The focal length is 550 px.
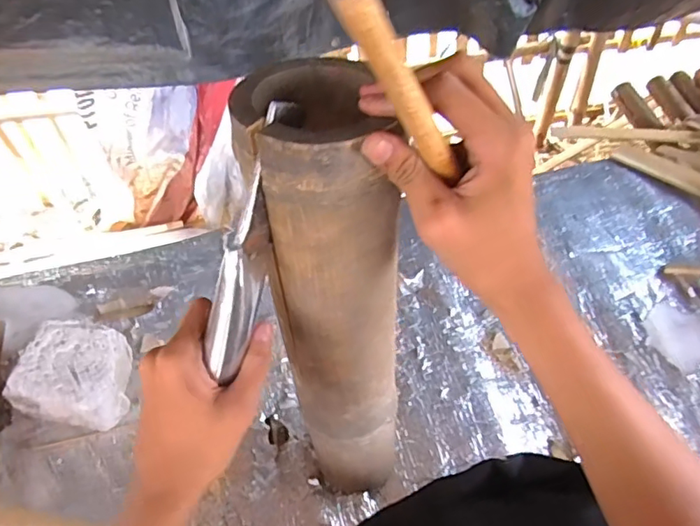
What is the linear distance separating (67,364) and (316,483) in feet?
1.132

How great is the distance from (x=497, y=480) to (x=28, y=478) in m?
0.571

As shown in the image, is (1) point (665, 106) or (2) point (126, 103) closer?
(1) point (665, 106)

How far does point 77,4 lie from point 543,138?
122.9 centimetres

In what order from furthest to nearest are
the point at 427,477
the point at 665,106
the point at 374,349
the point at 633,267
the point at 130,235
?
the point at 130,235
the point at 665,106
the point at 633,267
the point at 427,477
the point at 374,349

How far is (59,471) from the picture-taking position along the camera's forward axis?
689 mm

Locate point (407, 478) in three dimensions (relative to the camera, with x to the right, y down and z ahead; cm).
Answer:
(7.3, 27.3, 70.3)

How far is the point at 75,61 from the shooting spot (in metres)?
1.032

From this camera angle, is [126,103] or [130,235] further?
[130,235]

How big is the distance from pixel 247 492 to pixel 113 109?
3.016 ft

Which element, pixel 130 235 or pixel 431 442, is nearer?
pixel 431 442

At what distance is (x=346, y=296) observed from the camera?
1.334 feet

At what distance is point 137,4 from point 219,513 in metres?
0.809

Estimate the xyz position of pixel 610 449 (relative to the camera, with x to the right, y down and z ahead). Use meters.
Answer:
(0.155, 0.111, 0.329)

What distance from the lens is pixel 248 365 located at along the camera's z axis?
15.36 inches

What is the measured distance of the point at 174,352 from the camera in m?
0.376

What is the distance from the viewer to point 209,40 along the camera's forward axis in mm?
1050

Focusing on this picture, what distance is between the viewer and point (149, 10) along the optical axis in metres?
0.951

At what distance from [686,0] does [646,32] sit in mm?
264

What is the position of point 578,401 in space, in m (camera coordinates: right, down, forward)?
(0.137, 0.083, 0.330)

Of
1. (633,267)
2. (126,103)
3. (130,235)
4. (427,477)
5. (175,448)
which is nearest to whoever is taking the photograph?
(175,448)

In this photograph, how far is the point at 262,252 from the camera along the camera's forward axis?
370mm

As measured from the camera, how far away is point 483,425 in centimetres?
73.2
